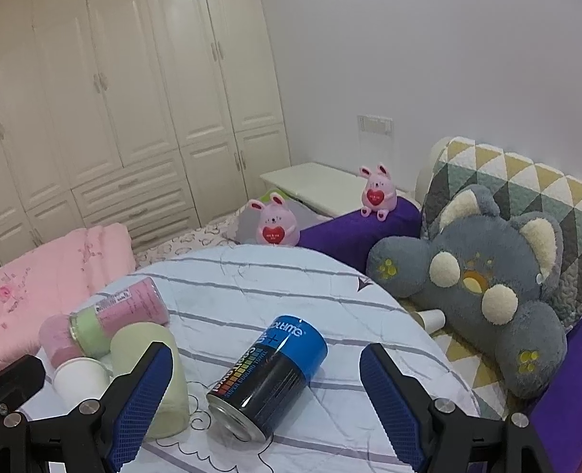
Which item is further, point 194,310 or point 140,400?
point 194,310

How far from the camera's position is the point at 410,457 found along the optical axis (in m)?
0.060

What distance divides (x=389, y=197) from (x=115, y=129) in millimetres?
1675

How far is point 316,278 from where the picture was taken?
1.381 ft

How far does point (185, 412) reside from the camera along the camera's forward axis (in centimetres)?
21.5

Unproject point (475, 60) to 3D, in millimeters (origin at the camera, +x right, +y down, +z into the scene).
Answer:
(634, -618, 725)

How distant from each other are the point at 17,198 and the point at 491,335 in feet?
8.127

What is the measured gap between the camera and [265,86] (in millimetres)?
1952

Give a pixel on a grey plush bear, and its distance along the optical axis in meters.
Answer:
(476,278), 0.613 meters

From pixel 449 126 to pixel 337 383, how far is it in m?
1.054

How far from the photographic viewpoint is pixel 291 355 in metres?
0.239

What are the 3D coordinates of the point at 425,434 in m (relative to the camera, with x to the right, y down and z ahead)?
(0.038, 0.052, 0.061)

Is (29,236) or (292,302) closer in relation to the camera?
(292,302)

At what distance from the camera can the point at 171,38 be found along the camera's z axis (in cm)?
150.6

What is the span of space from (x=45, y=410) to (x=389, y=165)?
4.829 ft

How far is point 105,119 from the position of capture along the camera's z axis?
151.1cm

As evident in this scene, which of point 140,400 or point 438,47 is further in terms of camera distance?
point 438,47

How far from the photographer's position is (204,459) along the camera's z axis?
0.196 m
